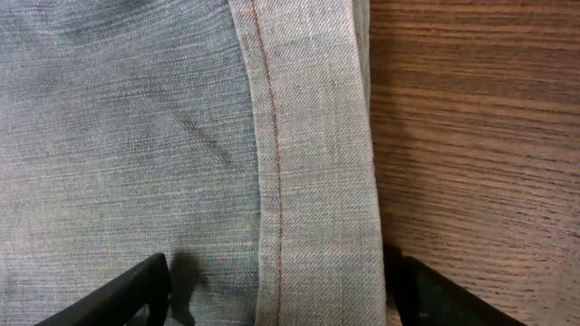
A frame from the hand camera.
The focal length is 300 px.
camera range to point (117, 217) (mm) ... 118
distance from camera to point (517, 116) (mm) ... 89
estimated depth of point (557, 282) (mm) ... 90
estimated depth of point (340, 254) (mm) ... 88
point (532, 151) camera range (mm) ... 89
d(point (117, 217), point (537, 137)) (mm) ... 151
